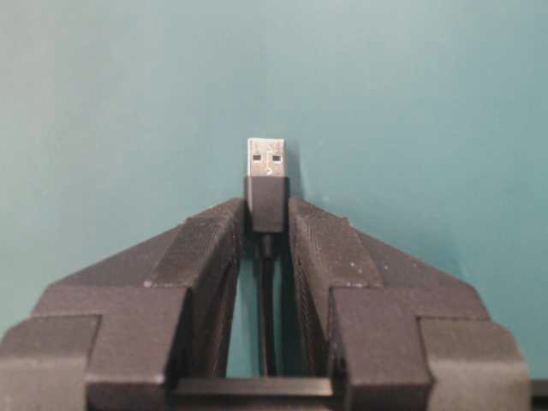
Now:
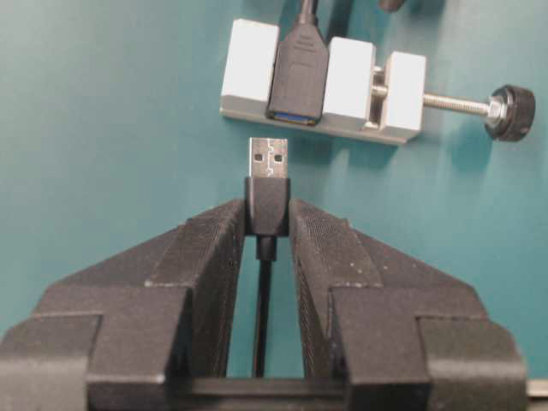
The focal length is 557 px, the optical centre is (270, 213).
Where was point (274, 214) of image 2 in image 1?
moved
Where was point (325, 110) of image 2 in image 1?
out of view
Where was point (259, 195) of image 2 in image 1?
moved
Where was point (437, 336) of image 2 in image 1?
on the gripper
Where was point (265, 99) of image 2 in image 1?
out of view
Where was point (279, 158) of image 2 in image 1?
moved
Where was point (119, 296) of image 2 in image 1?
on the gripper
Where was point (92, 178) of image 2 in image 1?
out of view
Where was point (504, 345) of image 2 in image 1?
on the gripper
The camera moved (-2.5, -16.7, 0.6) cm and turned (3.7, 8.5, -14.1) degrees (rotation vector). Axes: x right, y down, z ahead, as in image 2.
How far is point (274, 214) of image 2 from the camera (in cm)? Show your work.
Match in image 1: it moved, so can't triangulate
Estimated depth ≈ 17.2 cm
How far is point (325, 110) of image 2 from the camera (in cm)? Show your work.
Match in image 1: out of view, so can't triangulate
Estimated depth ≈ 18.6 cm
